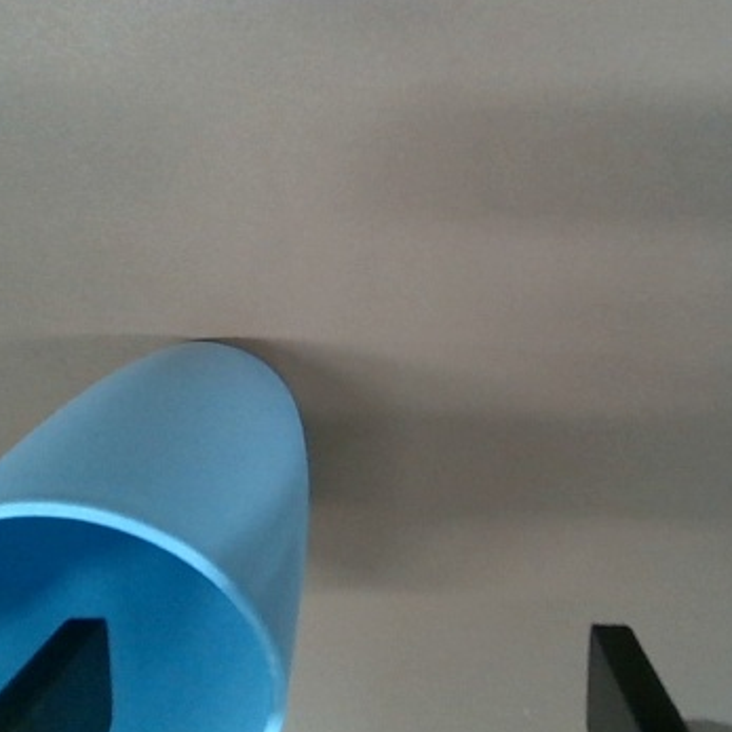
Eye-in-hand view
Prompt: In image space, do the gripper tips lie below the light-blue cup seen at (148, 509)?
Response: Yes.

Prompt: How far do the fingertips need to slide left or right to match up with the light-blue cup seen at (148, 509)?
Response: I need to move sideways to line up with the light-blue cup seen at (148, 509), and the move is 3.4 centimetres to the left.

